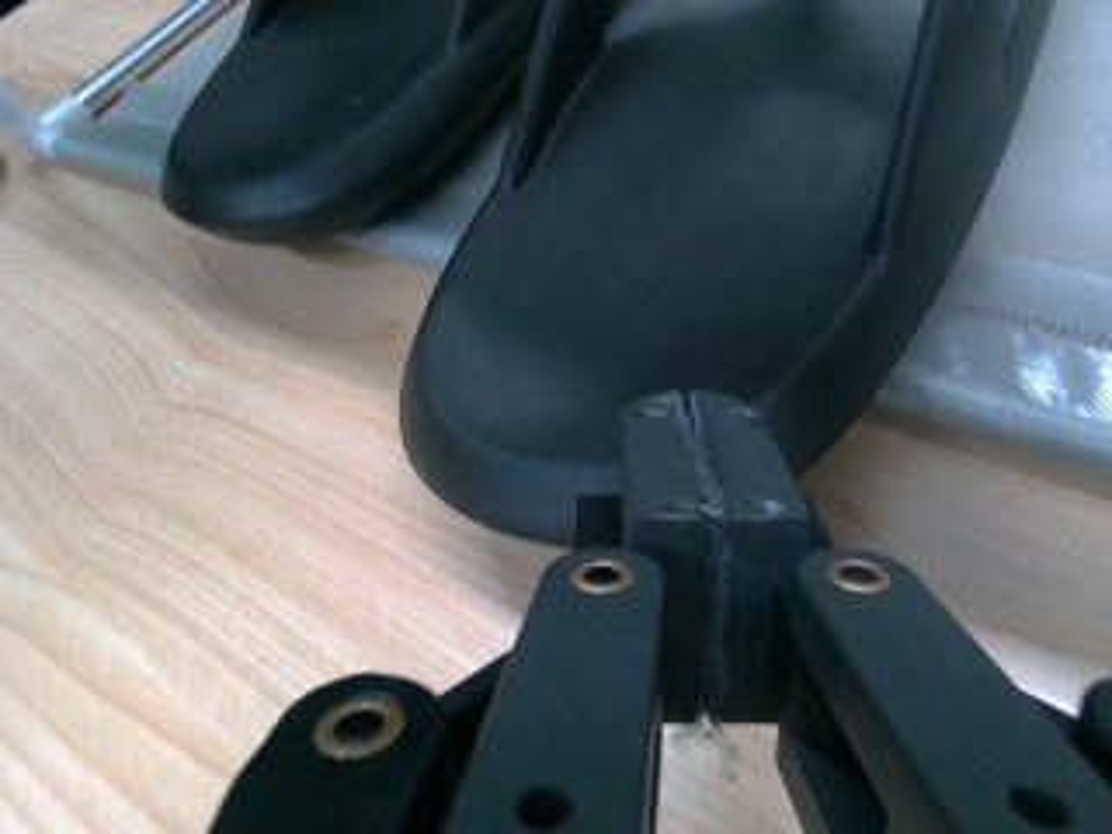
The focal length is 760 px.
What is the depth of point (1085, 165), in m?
0.17
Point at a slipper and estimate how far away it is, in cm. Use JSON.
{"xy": [356, 85], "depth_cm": 20.1}
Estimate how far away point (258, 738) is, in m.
0.14
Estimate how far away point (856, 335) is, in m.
0.11
